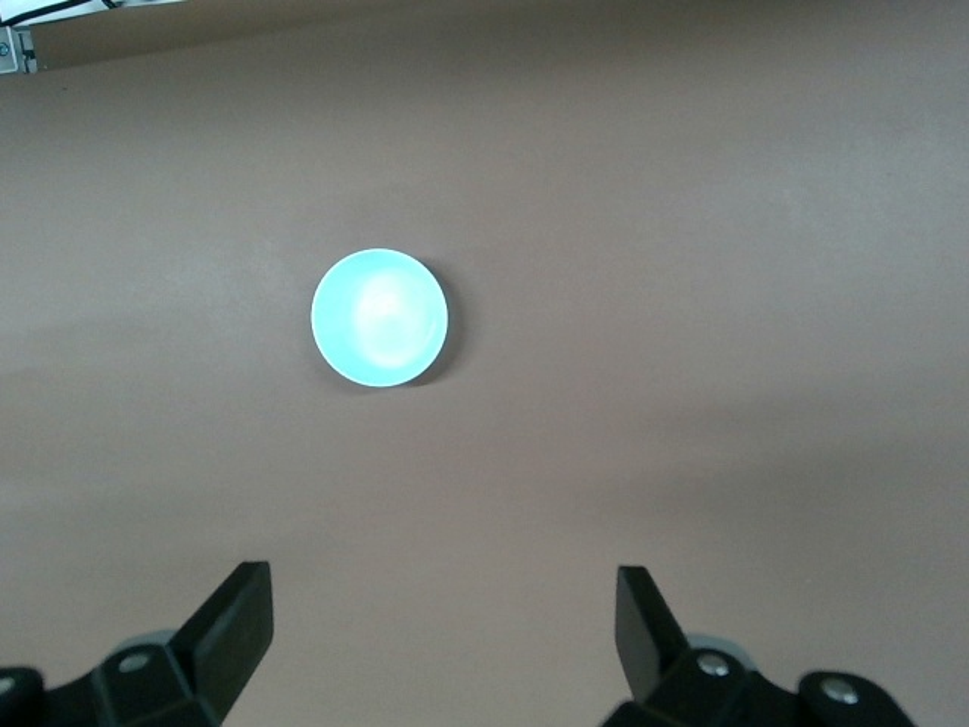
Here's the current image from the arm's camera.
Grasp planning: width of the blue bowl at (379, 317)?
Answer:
Roughly 0.121 meters.
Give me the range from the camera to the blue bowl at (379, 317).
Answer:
About 0.550 meters.
